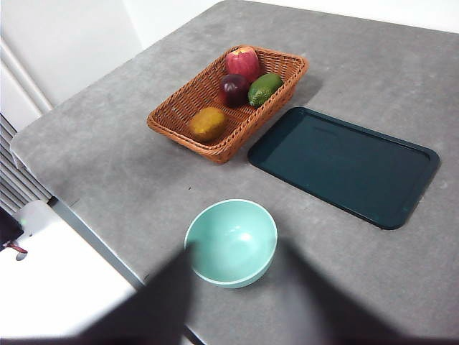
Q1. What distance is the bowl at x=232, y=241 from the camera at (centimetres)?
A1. 45.4 centimetres

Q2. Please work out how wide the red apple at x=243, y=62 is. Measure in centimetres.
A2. 6.9 centimetres

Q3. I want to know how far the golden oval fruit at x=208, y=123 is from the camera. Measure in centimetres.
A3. 56.1 centimetres

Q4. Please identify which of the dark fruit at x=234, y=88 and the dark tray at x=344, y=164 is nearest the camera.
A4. the dark tray

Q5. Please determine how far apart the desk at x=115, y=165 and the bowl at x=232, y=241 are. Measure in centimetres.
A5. 30.0 centimetres

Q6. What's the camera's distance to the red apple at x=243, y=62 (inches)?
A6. 25.1 inches

